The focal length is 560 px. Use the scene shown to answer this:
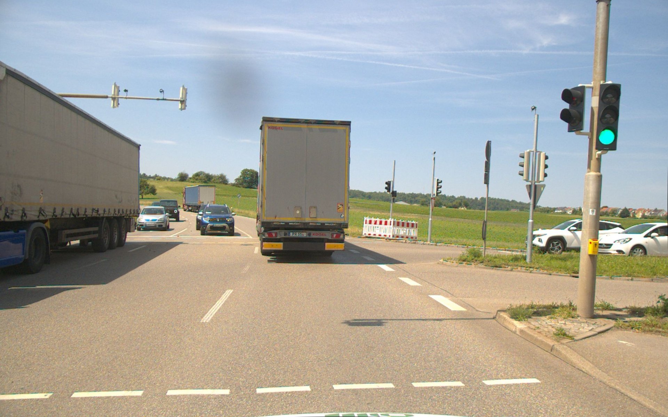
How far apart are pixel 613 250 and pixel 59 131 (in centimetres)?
1900

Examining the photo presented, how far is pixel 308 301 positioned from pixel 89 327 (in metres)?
3.53

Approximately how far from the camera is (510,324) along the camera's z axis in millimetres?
7611

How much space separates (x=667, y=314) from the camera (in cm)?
778

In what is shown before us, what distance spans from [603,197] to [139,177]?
1991 cm

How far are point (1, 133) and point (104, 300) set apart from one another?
4.09 m

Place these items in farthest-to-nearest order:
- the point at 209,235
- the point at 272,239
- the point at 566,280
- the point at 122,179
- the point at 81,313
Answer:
the point at 209,235, the point at 122,179, the point at 272,239, the point at 566,280, the point at 81,313

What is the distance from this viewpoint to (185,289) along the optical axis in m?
10.7

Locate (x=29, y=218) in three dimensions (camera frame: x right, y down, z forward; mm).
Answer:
(-6501, 257, 11760)

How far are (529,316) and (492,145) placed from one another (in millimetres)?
10500

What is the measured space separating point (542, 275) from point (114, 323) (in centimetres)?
1127

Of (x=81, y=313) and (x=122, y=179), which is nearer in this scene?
(x=81, y=313)

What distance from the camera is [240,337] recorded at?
680 cm

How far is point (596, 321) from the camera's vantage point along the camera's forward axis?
296 inches

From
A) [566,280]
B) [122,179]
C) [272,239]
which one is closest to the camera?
[566,280]

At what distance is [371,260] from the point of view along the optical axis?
18044mm

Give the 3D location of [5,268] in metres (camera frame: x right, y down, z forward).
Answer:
(-6.44, 1.16, 10.83)

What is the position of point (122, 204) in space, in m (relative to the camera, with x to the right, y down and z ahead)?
(-7.88, -0.01, 20.40)

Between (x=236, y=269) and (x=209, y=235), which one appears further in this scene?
(x=209, y=235)

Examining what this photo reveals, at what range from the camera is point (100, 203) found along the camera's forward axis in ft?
56.8

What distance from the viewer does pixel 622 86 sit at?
763 centimetres

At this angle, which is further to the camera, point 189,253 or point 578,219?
point 578,219

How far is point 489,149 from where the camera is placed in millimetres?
17134
